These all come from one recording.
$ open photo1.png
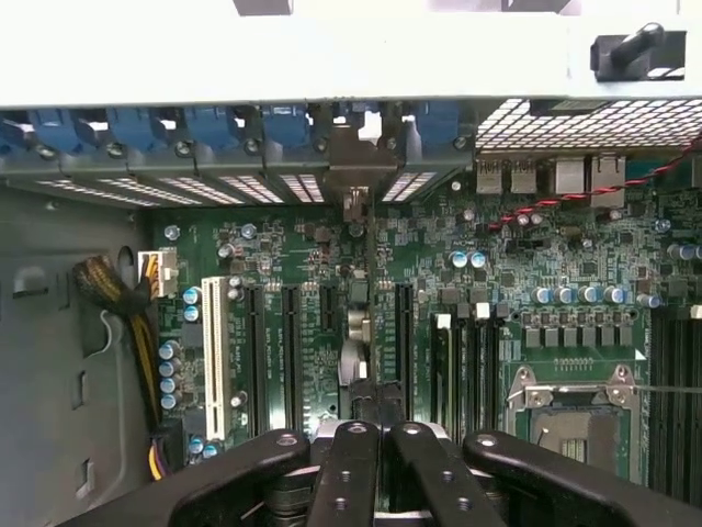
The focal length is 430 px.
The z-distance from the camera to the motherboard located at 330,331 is 23.4 centimetres.
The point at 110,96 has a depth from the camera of 8.6 centimetres.
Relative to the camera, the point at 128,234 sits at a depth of 22.1 centimetres.
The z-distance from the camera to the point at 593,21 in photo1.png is 8.7 centimetres.
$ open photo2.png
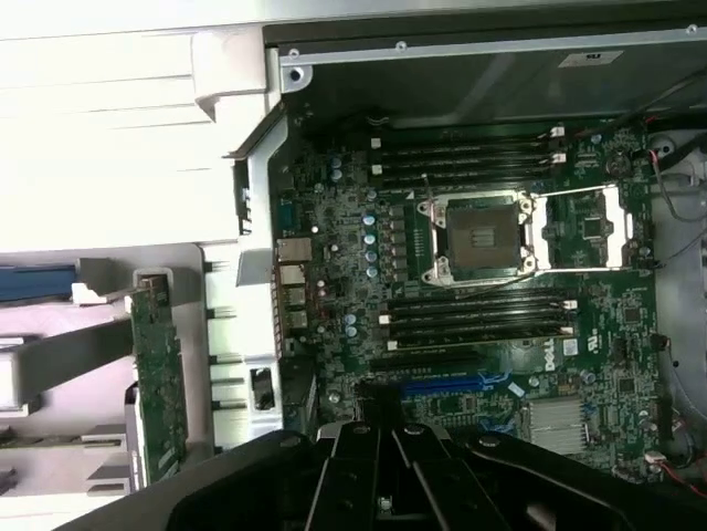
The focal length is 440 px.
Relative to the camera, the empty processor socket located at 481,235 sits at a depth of 35.2 centimetres.
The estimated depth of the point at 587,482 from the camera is 8.5 centimetres.
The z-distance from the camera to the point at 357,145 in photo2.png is 34.9 centimetres.
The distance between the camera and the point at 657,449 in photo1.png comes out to 24.2 centimetres.
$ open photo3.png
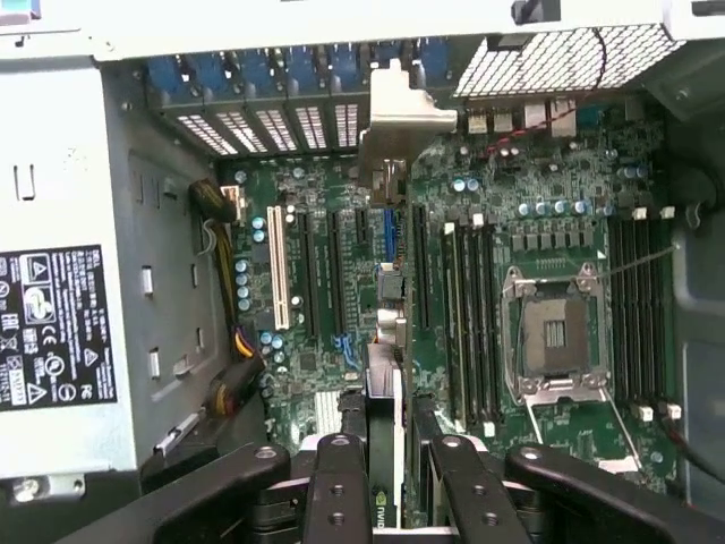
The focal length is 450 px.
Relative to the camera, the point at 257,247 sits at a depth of 31.8 centimetres.
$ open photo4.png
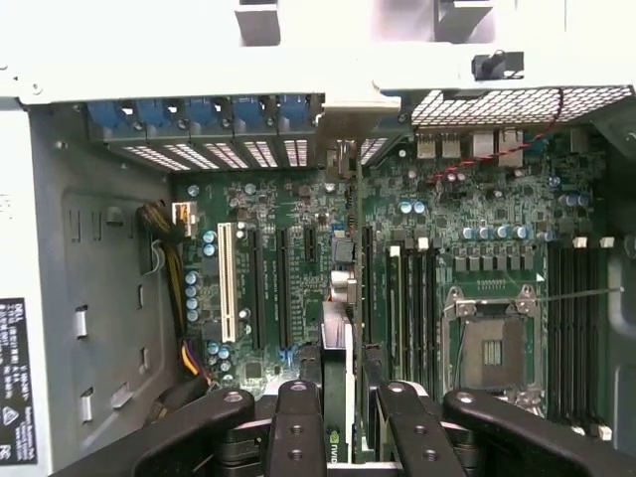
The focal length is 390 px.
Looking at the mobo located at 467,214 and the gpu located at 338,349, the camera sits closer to the gpu.
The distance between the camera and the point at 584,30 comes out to 31.0 centimetres.
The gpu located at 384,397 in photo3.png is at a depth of 14.0 centimetres.
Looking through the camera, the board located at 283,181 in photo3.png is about 32.2 centimetres away.
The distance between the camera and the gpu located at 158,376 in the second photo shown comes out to 31.2 centimetres.
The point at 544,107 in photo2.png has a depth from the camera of 32.8 centimetres.
